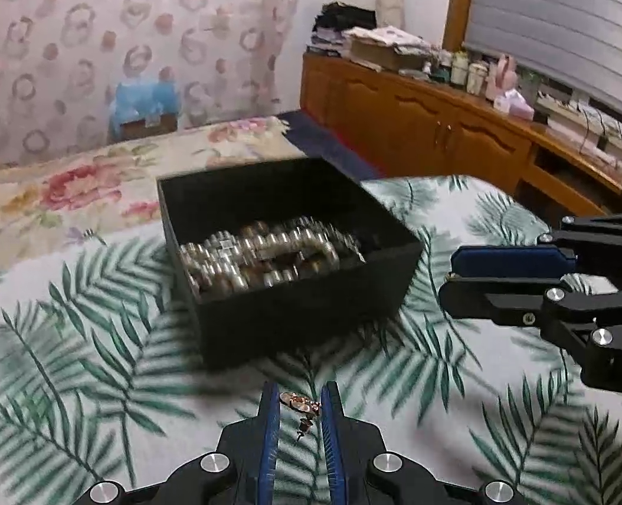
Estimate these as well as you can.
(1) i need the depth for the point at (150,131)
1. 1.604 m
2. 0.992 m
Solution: 1. 1.604 m
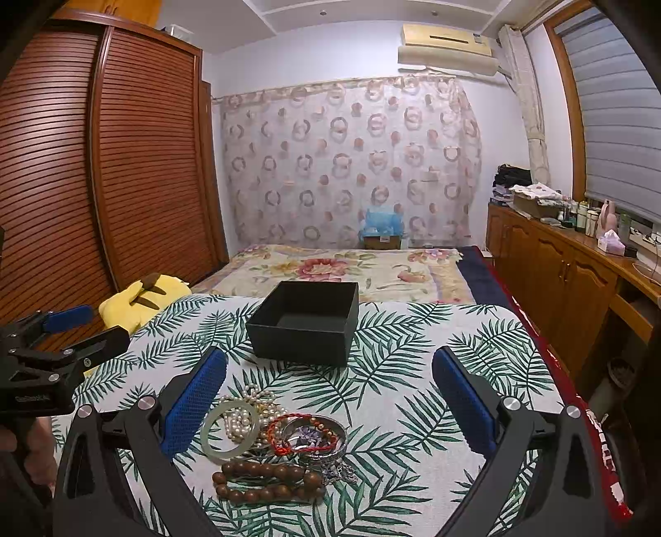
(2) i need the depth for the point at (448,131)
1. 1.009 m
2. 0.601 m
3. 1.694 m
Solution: 3. 1.694 m
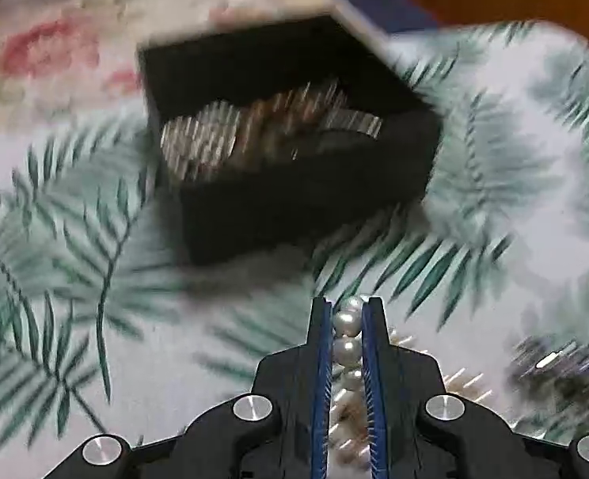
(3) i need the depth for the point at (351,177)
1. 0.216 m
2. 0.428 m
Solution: 1. 0.216 m
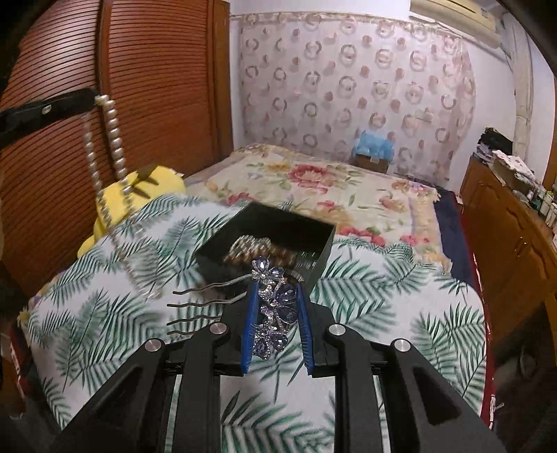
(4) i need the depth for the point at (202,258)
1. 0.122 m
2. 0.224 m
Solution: 2. 0.224 m
